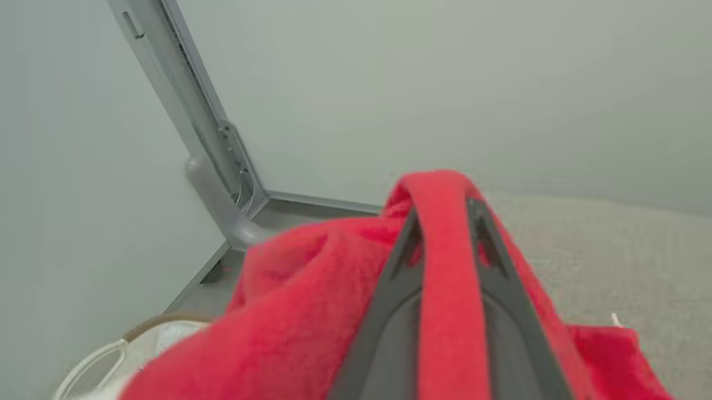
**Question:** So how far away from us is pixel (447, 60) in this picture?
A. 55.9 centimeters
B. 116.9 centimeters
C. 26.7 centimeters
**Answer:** A

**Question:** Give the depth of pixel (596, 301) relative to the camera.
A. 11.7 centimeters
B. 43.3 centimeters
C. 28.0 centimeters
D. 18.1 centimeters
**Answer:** C

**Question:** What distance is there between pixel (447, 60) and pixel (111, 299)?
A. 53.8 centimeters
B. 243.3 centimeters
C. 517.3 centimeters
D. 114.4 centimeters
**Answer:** A

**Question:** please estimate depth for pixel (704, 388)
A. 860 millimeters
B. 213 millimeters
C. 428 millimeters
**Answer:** B

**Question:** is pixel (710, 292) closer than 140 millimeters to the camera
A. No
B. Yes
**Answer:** A

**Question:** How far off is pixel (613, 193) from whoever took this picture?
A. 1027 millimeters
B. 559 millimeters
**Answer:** B

